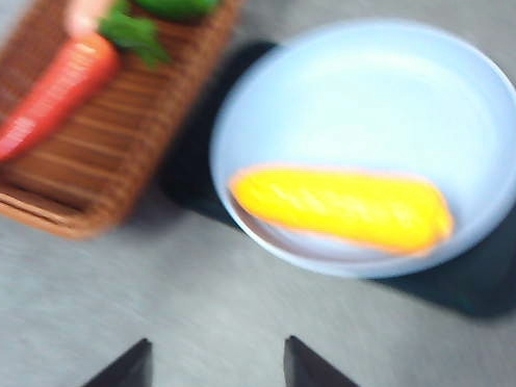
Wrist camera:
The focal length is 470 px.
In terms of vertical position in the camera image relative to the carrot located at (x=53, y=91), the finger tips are further down.
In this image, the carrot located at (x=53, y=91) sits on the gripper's left.
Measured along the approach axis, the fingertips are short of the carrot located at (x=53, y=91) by 31 cm.
